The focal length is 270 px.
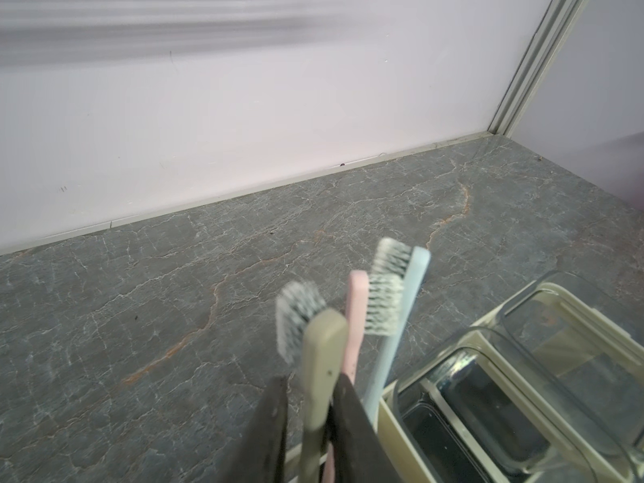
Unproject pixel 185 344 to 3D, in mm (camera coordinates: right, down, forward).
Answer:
(-124, 88, 239)

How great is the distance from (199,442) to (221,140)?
319mm

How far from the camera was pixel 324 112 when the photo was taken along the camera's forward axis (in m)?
0.411

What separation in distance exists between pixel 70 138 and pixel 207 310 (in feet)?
0.779

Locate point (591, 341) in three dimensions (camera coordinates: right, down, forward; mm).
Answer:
(171, 60, 186)

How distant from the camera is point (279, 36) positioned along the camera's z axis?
32.3cm

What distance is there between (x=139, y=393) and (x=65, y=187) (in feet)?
0.837

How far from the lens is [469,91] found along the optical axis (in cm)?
53.3

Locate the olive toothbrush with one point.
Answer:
(321, 359)

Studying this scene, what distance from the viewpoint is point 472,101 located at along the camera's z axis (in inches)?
21.82

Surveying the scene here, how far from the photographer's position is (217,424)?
0.203 m

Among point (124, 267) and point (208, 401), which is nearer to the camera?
point (208, 401)

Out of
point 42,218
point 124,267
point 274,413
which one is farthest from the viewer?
point 42,218

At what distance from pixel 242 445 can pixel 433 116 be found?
0.580 m

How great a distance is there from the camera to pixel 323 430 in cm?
7.0

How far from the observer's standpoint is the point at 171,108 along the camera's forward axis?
0.310 meters

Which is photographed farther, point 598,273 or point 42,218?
point 598,273

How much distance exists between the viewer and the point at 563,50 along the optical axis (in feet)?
1.685
